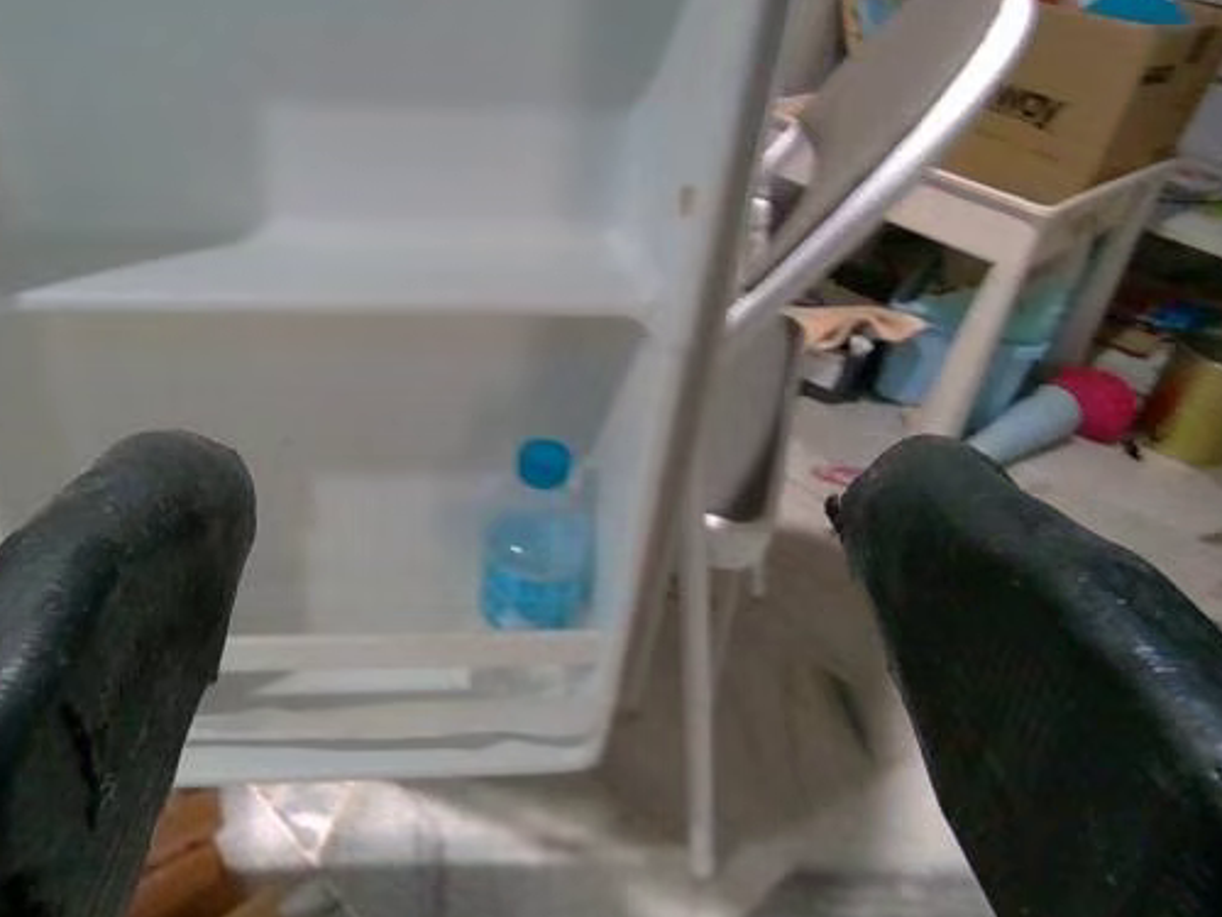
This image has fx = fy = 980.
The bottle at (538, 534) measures 0.063 m across.
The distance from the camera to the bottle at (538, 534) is 0.558 m.
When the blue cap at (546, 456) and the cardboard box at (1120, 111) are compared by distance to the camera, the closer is the blue cap.
